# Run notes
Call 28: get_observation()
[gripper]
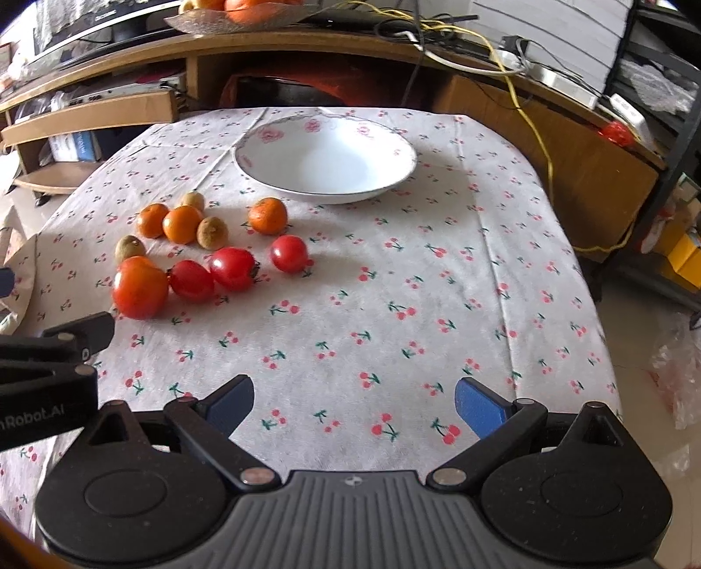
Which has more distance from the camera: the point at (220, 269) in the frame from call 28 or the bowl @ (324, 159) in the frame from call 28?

bowl @ (324, 159) in the frame from call 28

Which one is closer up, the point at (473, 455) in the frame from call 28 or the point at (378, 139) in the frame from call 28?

point at (473, 455) in the frame from call 28

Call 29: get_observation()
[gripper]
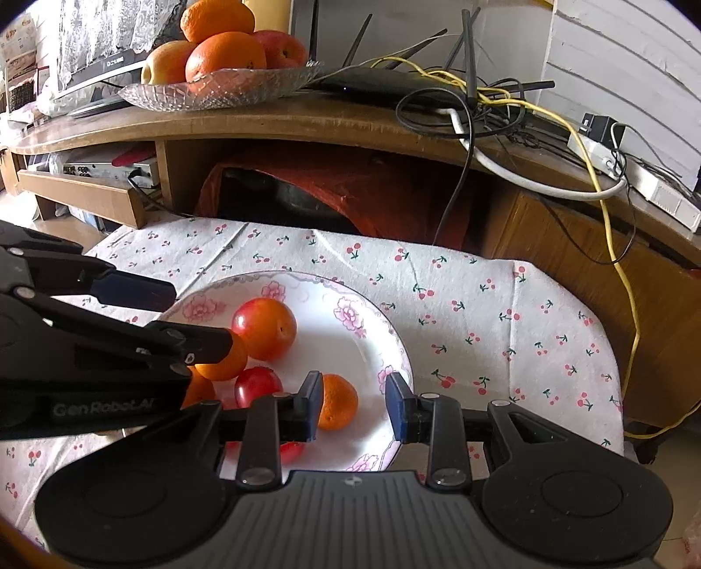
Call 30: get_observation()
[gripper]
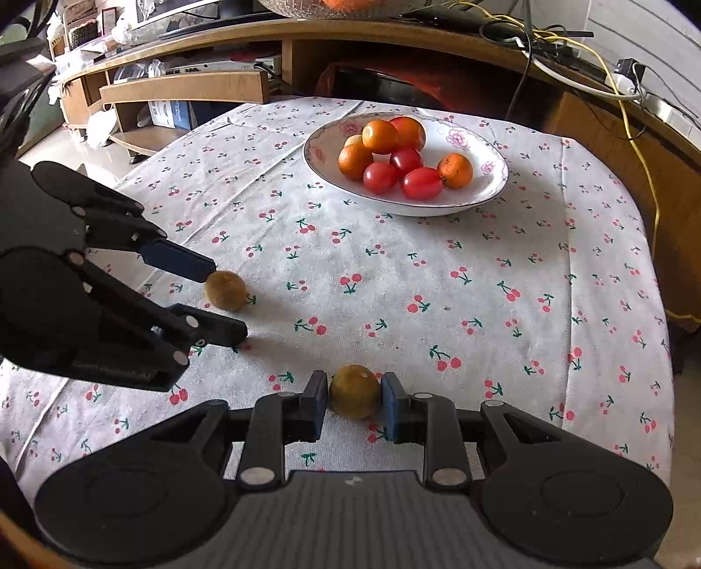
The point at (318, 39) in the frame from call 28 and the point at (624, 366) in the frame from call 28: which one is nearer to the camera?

point at (318, 39) in the frame from call 28

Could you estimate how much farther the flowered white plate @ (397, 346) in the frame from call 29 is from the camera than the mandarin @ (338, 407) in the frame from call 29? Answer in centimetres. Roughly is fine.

3

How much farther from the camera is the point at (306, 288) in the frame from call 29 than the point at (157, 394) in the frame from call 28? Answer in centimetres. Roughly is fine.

7

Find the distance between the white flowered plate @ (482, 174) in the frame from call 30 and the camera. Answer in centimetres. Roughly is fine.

27

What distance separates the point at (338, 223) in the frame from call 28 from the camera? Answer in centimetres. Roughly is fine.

28

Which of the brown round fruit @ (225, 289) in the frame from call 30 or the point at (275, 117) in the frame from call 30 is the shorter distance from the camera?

brown round fruit @ (225, 289) in the frame from call 30

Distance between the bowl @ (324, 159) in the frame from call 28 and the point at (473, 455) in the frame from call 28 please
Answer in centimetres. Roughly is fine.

33

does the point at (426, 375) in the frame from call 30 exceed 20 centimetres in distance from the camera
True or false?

False

